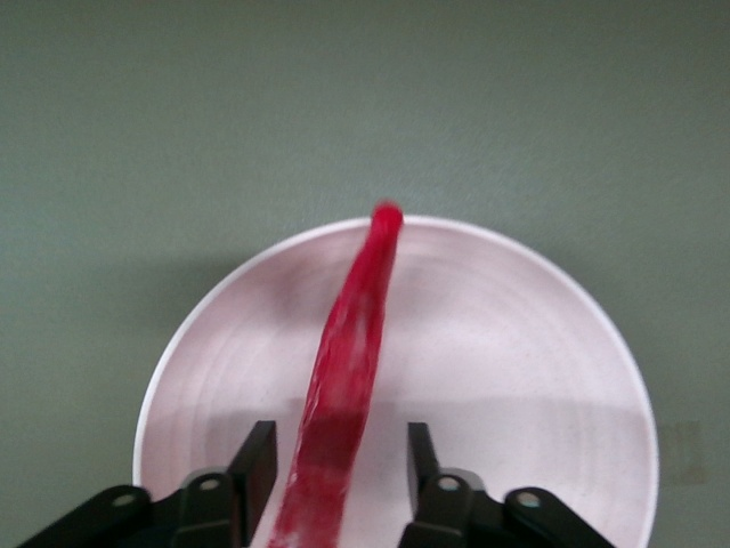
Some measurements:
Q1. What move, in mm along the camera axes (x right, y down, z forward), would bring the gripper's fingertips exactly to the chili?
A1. 5, -38, 3

